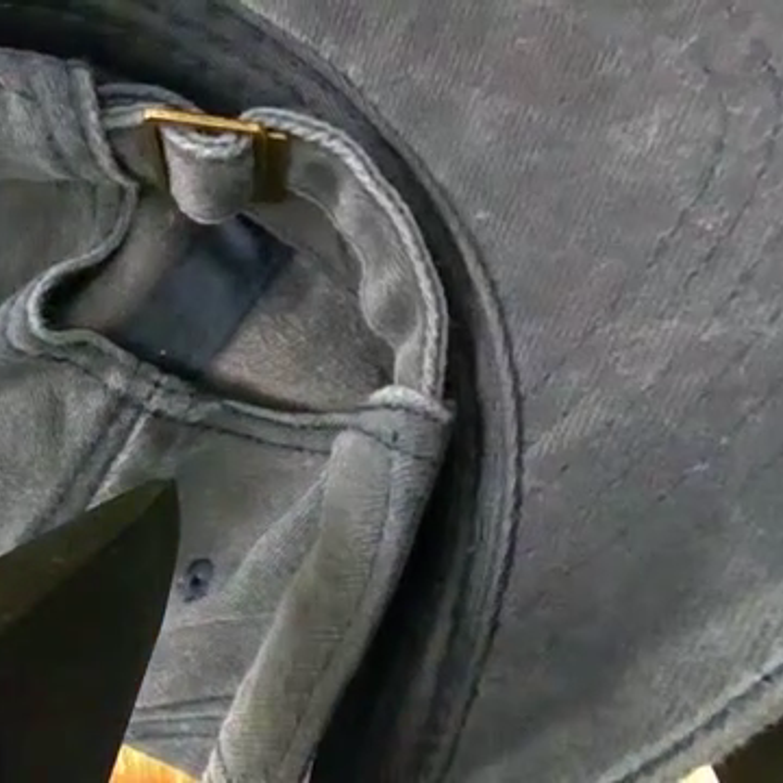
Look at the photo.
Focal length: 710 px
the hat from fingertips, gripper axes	1.3 centimetres right, 3.9 centimetres up and 1.1 centimetres back
